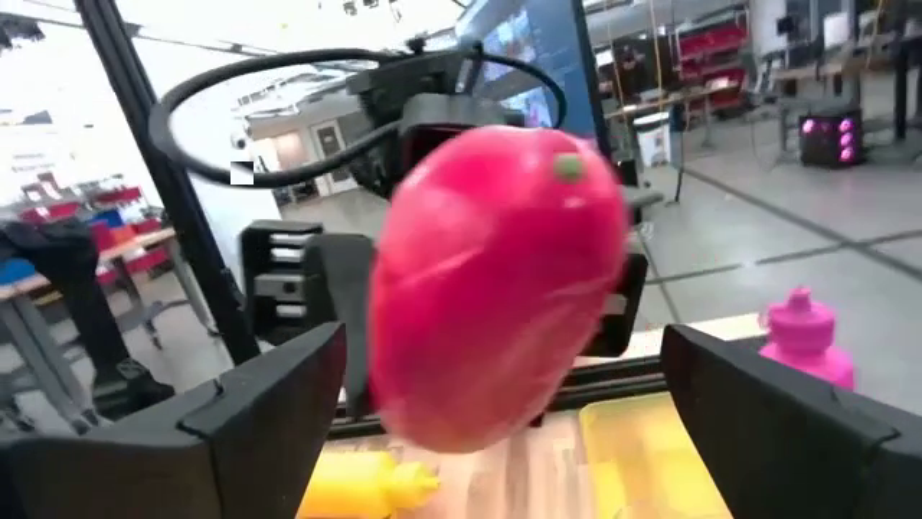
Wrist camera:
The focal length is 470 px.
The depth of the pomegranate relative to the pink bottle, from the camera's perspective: closer.
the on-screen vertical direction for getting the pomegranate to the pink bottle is down
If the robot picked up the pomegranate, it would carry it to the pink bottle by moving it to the right in the frame.
